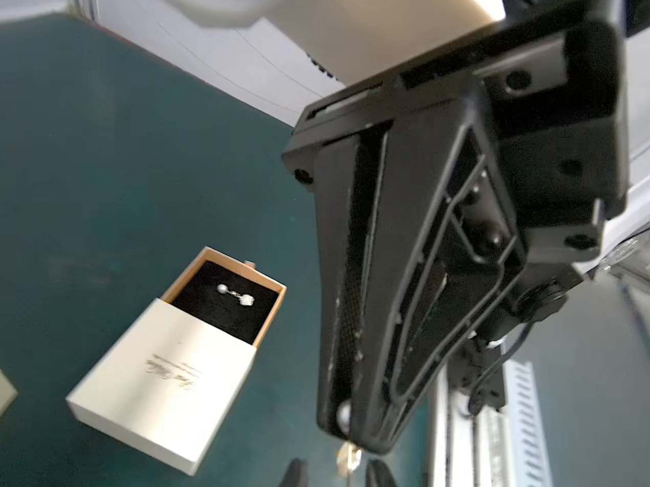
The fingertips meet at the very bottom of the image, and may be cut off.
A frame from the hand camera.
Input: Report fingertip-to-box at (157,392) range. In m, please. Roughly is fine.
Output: 0.19
